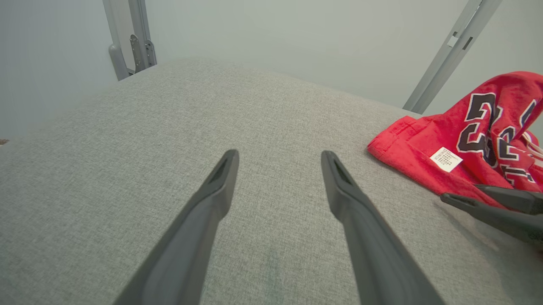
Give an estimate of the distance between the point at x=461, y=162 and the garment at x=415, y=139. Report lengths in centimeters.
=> 5.7 cm.
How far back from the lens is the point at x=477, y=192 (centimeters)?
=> 20.9 cm.
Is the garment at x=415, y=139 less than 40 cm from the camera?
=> Yes.
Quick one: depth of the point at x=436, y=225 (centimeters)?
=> 19.6 cm.
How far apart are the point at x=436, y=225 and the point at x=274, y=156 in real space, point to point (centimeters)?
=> 17.5 cm.
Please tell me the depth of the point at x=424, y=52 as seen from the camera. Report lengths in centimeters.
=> 58.0 cm.
